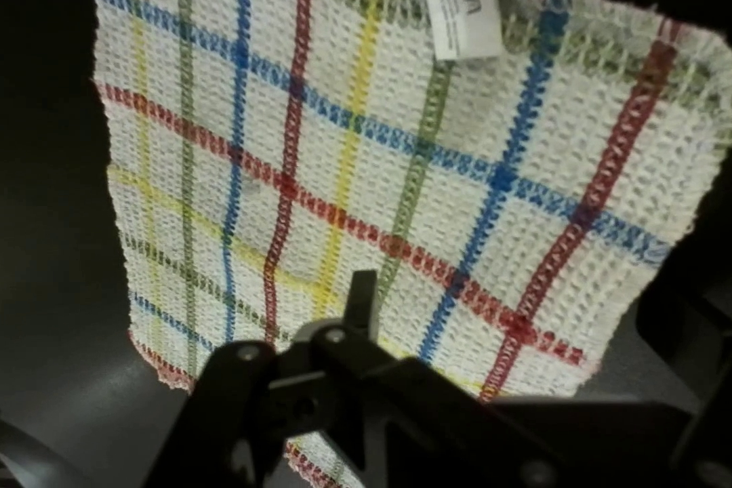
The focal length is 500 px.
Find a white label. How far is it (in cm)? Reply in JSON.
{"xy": [466, 30], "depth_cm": 14.9}
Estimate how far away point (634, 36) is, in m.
0.133
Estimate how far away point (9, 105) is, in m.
0.286
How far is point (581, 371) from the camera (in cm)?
18.1
